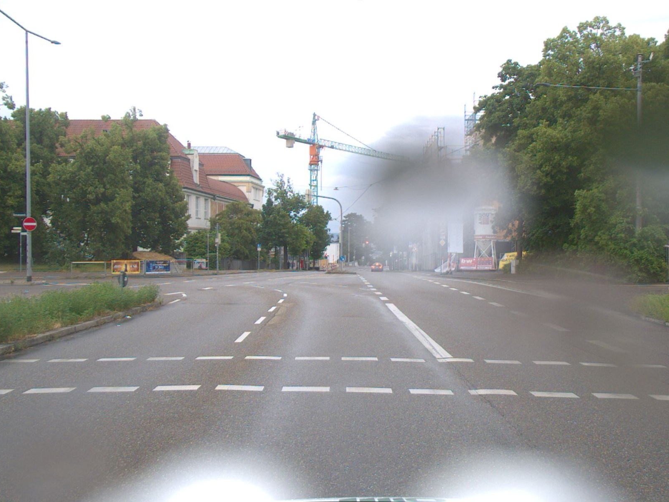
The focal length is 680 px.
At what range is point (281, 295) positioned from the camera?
23389mm

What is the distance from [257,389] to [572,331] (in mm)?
8802

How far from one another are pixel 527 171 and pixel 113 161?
97.8ft

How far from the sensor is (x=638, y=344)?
1191 cm

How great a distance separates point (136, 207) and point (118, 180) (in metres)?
7.06

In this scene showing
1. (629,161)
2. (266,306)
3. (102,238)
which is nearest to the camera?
(266,306)

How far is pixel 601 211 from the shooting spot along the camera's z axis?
34.8 m

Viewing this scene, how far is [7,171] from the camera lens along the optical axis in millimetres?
50517

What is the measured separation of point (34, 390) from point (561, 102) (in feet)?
134

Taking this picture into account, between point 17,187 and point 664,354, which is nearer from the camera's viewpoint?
point 664,354

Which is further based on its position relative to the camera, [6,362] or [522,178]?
[522,178]

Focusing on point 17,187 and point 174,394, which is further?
point 17,187

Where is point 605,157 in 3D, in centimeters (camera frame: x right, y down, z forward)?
(1474, -483, 3619)

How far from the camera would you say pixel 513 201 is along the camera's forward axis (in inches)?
1545

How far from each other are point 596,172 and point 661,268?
608 cm

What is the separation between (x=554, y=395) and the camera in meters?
7.34

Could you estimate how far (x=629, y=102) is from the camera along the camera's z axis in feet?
122

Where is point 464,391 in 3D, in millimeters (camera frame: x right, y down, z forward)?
(1458, 1494, 7519)

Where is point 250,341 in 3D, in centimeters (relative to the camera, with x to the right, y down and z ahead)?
(-142, 146, 1147)

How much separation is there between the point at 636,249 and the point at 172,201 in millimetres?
40321

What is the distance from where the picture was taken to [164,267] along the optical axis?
1882 inches

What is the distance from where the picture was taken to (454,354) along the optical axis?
10.1m

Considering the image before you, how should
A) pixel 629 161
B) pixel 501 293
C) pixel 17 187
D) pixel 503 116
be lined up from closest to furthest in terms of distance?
pixel 501 293 → pixel 629 161 → pixel 503 116 → pixel 17 187
